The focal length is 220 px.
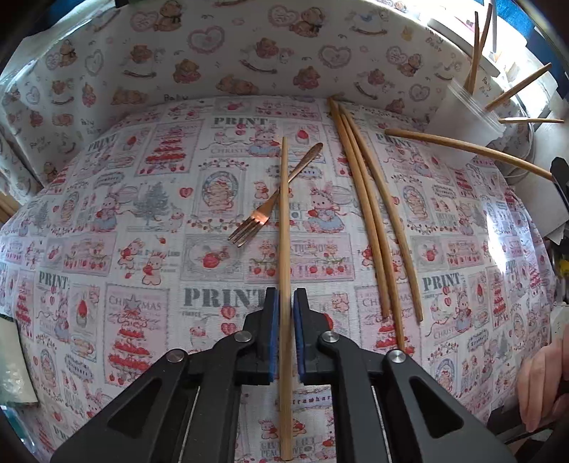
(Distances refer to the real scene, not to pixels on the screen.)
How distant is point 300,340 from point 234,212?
0.333ft

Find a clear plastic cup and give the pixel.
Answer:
(466, 118)

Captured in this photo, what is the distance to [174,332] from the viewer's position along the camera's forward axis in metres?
0.114

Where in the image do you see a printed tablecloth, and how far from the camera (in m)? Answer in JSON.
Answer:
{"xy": [142, 249], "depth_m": 0.131}

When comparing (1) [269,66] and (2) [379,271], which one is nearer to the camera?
(2) [379,271]

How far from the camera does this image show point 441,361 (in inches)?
4.83

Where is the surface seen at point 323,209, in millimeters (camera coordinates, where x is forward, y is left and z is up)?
(162, -31, 21)

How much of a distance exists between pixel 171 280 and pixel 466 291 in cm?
24.9

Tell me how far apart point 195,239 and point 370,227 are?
128 mm

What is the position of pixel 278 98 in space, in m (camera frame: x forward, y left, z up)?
(0.211, 0.005, 0.158)

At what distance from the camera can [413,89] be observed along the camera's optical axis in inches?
7.85

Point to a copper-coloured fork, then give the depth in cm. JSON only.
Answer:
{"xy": [270, 203], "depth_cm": 15.5}

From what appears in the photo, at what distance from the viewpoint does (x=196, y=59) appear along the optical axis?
0.153 meters

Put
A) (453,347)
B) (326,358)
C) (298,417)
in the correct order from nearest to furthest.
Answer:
(326,358) < (298,417) < (453,347)

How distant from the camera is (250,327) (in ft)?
0.280

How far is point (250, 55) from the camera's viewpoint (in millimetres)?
162

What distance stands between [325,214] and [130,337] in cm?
16.5

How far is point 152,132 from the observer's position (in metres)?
0.175

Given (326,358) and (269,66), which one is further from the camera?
(269,66)

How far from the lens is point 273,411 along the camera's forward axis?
0.102m
